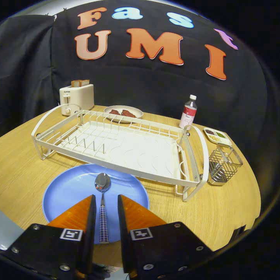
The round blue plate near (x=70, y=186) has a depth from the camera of 21 cm.
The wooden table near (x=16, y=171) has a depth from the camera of 20 cm.
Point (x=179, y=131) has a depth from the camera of 42 cm.
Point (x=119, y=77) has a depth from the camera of 72 cm.
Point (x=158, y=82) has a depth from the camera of 70 cm.
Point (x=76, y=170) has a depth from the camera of 24 cm.
